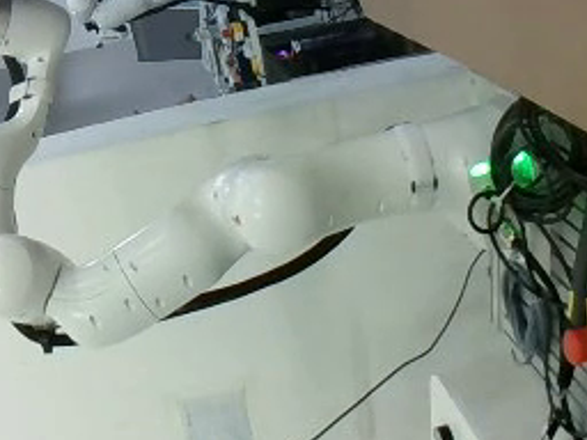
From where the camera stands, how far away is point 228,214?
98.0 centimetres

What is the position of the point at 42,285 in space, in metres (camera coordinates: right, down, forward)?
(-0.300, 0.077, 0.950)

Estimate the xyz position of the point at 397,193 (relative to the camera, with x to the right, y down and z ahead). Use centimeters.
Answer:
(13.1, -3.4, 102.6)

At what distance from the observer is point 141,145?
1.796 metres

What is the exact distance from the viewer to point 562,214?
97.0cm

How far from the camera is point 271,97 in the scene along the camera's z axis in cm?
190.4

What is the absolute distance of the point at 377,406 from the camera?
91.41 inches

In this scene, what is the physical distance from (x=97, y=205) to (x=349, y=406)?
0.910m

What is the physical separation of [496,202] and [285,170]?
0.277m

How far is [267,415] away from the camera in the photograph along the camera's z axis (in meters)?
2.296

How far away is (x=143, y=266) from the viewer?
0.967m

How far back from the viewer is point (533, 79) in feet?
2.238

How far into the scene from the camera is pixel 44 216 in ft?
6.015

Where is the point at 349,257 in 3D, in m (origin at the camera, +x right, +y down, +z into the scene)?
(0.148, 0.098, 2.147)
